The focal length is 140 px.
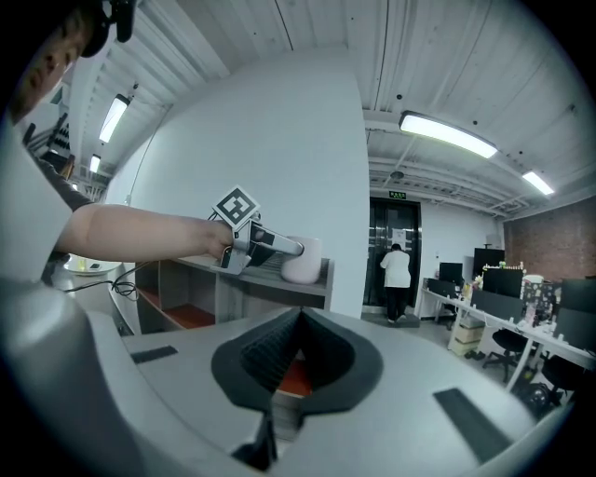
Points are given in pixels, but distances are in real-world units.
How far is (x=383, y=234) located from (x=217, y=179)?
10.600 ft

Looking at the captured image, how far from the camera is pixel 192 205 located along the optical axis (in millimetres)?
542

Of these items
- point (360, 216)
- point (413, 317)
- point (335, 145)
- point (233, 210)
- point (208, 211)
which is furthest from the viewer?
point (413, 317)

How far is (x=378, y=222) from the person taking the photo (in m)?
2.919

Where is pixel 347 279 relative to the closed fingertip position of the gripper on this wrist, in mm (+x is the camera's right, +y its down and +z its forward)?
(138, 60, 257)

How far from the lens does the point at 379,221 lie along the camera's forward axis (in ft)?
9.568

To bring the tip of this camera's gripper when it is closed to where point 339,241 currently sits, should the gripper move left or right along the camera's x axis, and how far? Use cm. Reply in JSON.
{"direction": "right", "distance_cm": 11.7}

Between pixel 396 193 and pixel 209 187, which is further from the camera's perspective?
pixel 396 193

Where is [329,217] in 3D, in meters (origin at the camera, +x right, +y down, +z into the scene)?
(0.084, -0.060, 0.395)

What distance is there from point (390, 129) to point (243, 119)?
156.0cm

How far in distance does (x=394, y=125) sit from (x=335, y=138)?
1425 mm

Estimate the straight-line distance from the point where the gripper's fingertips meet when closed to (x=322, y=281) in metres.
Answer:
0.203

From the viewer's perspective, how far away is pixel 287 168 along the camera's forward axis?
445mm

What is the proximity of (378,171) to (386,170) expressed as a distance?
23.9cm

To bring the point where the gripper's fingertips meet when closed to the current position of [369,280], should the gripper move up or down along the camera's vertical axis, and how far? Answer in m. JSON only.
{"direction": "down", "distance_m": 0.880}

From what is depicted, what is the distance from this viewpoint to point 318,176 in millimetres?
417

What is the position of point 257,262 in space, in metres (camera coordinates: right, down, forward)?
(-0.099, 0.056, 0.318)

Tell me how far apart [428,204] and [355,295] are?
3.866m

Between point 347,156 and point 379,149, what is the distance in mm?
2015

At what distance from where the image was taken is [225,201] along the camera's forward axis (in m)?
0.221

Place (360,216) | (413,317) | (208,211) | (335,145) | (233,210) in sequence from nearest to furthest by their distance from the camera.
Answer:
(233,210)
(360,216)
(335,145)
(208,211)
(413,317)

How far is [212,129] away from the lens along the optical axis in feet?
1.938

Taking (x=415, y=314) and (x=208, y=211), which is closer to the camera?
(x=208, y=211)

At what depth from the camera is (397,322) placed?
220.8 centimetres

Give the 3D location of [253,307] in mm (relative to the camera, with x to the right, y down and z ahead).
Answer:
(-147, 223, 411)

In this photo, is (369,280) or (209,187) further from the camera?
(369,280)

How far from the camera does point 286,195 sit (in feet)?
1.422
